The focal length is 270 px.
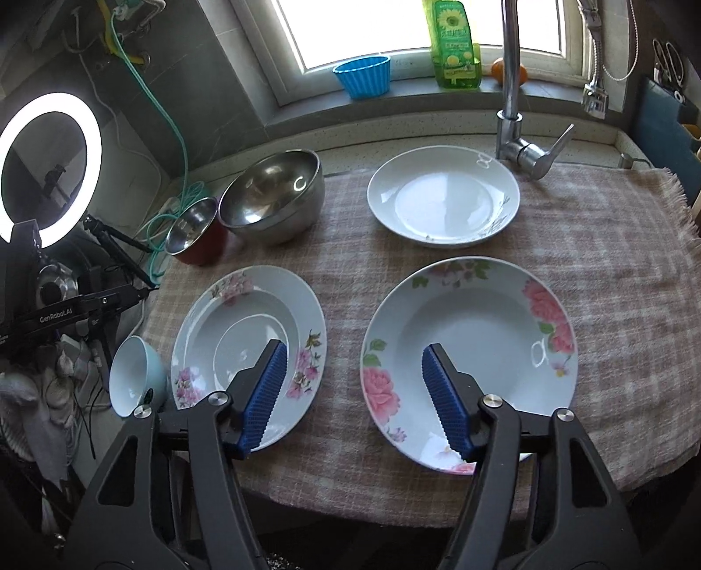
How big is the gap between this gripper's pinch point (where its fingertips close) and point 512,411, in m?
0.081

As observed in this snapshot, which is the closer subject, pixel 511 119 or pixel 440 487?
pixel 440 487

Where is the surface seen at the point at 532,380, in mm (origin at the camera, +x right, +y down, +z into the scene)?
(148, 84, 173)

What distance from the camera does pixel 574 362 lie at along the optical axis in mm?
150

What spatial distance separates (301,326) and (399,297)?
9.4 cm

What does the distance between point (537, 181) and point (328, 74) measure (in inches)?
18.84

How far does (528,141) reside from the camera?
0.385 metres

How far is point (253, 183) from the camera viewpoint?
34.9cm

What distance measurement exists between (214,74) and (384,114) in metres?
0.356

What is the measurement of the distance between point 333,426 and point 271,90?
2.179 feet

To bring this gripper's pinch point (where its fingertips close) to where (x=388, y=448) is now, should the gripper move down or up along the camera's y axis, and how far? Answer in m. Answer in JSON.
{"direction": "down", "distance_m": 0.105}

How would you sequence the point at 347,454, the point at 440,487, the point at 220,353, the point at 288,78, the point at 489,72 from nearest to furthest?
the point at 440,487
the point at 347,454
the point at 220,353
the point at 489,72
the point at 288,78

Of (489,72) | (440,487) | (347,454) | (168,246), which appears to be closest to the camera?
(440,487)

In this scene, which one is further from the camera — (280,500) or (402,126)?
(402,126)

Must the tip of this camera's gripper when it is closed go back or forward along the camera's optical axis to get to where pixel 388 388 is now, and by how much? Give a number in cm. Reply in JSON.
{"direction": "forward", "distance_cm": 6.8}

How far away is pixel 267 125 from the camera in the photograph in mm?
488

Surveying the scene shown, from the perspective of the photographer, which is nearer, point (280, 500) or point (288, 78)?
point (280, 500)

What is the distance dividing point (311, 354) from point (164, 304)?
0.300 meters

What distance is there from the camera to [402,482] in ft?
0.563

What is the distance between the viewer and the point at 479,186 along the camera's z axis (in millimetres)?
308

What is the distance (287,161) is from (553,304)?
35.7 cm

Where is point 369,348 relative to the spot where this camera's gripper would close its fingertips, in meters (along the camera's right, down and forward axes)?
(0.014, 0.020, 0.082)

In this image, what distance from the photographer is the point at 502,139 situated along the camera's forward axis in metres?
0.301

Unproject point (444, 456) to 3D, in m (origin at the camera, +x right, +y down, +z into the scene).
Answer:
(0.066, 0.126, 0.152)

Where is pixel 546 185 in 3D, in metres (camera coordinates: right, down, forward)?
(0.267, -0.126, 0.285)

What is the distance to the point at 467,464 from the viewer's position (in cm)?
14.2

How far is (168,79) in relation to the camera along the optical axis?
1.174ft
